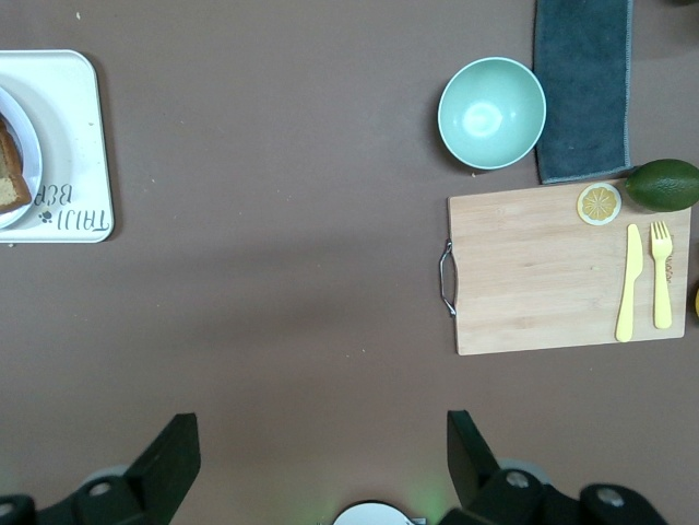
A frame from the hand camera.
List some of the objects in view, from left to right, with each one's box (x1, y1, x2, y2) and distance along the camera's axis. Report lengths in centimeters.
1. white tray: [0, 50, 114, 243]; 59.0 cm
2. bread slice: [0, 119, 32, 213]; 58.5 cm
3. white plate: [0, 88, 43, 229]; 59.8 cm
4. mint green bowl: [438, 57, 546, 170]; 56.1 cm
5. wooden cutting board: [449, 179, 690, 355]; 60.3 cm
6. dark blue towel: [534, 0, 632, 184]; 54.8 cm
7. lemon slice: [577, 183, 621, 225]; 57.8 cm
8. yellow knife: [615, 224, 643, 342]; 59.3 cm
9. green avocado: [625, 159, 699, 212]; 51.7 cm
10. yellow fork: [651, 221, 673, 329]; 58.0 cm

